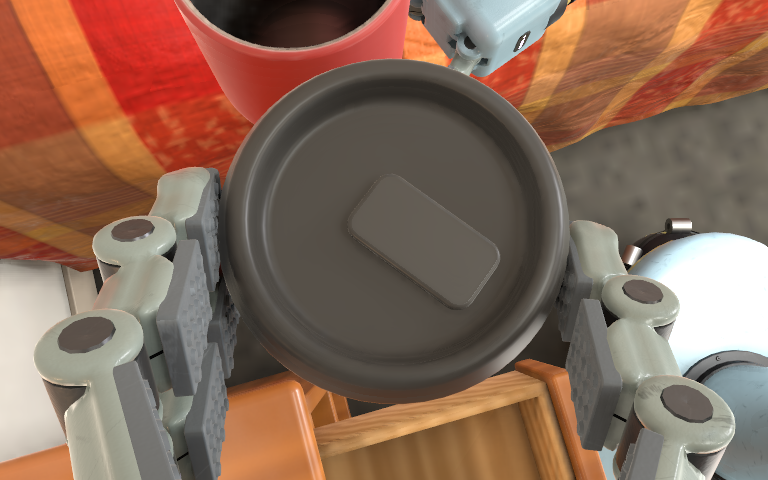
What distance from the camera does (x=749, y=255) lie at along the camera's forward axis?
847 mm

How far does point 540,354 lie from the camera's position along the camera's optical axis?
1.082 metres

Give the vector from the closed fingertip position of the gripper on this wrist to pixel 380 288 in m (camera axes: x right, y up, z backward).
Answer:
(-0.003, -0.006, 0.012)

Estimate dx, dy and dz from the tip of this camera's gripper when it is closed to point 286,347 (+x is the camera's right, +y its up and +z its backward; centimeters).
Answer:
(-2.3, -1.7, 2.3)

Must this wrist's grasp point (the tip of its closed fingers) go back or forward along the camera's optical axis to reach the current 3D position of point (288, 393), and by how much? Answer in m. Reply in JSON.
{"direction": "forward", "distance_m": 0.223}

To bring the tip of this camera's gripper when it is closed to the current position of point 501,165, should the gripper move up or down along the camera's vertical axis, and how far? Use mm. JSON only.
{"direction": "up", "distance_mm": 23}

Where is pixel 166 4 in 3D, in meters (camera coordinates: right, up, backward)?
(-0.209, 0.227, -0.565)

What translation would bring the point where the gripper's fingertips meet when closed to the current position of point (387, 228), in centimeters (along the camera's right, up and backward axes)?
(-0.1, 0.8, 1.3)

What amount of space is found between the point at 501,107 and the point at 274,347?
0.074 m

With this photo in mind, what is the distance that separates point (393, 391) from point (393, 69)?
0.236 ft

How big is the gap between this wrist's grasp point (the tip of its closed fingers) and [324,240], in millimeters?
20

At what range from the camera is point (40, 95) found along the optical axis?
57.0 cm

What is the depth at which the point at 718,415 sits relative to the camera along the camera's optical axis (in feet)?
0.303

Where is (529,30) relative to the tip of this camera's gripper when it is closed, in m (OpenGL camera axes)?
(0.072, 0.112, -0.154)

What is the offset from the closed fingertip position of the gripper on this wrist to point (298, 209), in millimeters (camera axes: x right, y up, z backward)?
(-22, 12, 9)

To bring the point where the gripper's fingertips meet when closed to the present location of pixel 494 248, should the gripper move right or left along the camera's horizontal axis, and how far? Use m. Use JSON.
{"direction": "right", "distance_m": 0.023}

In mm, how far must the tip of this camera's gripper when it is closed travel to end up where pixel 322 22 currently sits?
178

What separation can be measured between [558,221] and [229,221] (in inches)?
2.83

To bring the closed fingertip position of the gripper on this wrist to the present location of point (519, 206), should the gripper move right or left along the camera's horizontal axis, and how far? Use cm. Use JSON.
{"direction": "right", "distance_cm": 3.0}

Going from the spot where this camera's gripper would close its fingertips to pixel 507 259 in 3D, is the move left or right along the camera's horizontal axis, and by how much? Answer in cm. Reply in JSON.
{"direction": "right", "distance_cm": 2.6}
